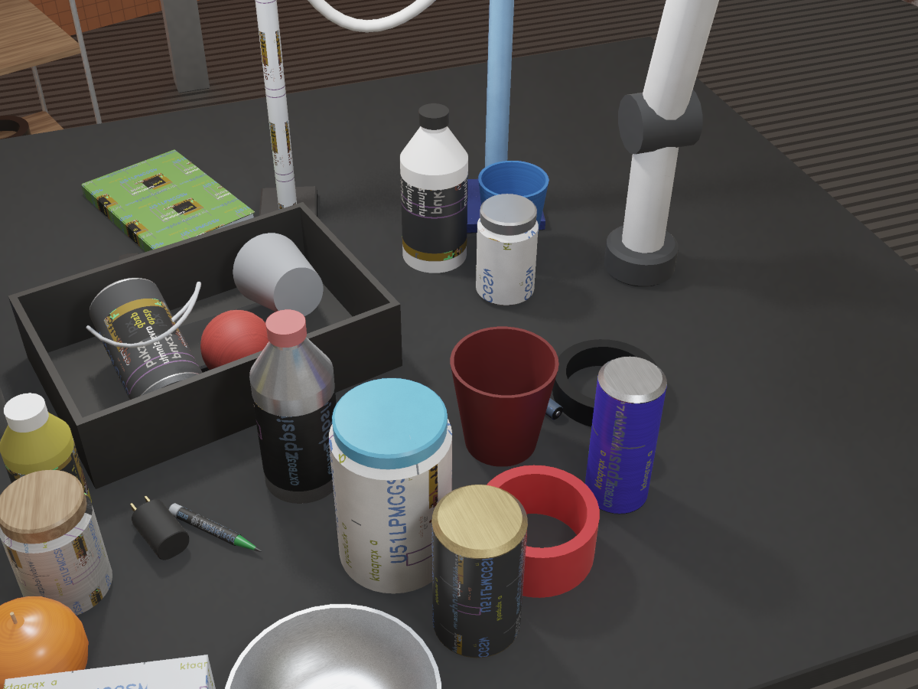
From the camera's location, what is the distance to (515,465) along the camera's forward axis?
0.968 meters

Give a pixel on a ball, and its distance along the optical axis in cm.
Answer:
(232, 337), 99.6 cm

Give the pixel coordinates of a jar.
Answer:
(506, 249)

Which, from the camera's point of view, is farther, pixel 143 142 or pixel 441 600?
pixel 143 142

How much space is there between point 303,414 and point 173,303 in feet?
1.039

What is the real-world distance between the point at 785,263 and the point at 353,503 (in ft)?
2.026

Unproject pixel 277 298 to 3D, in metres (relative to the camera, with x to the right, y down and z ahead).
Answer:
(-0.169, -0.042, 1.039)

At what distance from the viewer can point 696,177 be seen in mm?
1331

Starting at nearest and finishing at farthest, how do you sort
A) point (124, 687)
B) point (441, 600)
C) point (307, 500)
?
point (124, 687)
point (441, 600)
point (307, 500)

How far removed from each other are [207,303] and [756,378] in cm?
54.8

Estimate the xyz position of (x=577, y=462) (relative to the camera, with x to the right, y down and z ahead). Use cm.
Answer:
(10.4, 10.3, 97.1)

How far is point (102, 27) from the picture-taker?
3.703 m

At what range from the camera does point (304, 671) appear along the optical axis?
2.626 feet

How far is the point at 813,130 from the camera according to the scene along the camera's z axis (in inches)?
126.68

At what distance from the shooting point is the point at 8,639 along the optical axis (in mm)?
744

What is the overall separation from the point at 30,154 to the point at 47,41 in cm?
61.7

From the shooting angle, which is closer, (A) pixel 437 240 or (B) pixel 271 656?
(B) pixel 271 656

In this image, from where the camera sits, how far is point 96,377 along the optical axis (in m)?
1.046

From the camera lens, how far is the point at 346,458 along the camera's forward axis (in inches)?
30.86
